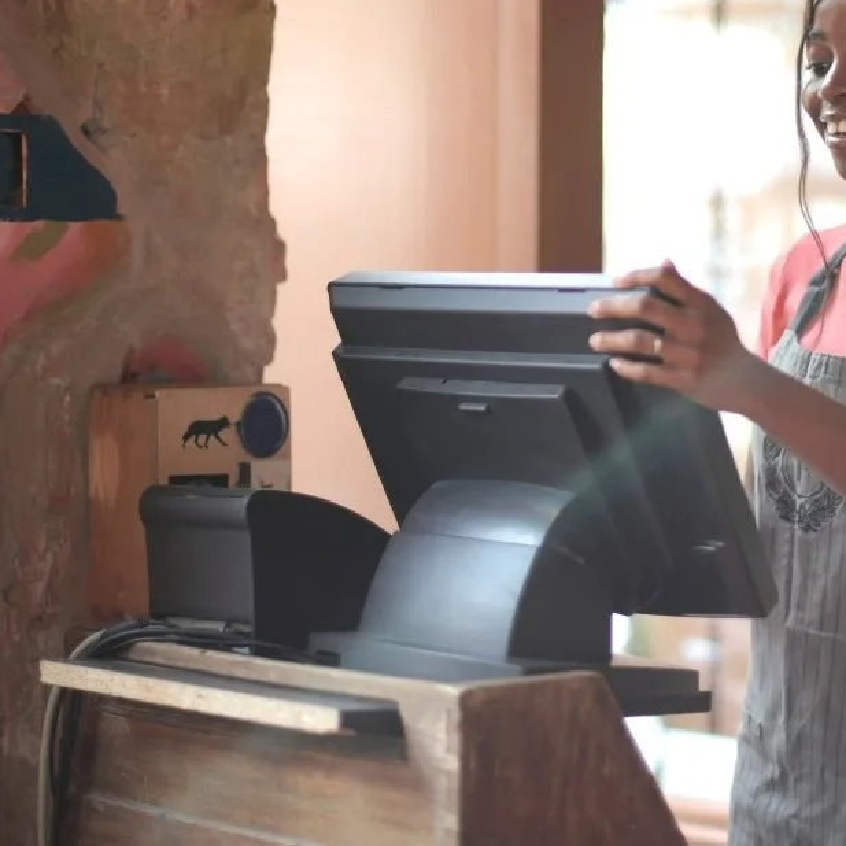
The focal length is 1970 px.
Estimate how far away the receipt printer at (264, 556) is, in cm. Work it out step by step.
Edge pixels: (139, 508), (379, 563)
Actual span ≈ 20.4 cm
Apparent span = √((379 − 139)² + (563 − 508)²) = 246 px
Depth = focal length × actual span ÷ apparent span = 1970 × 20.4 ÷ 246 = 163.4 cm
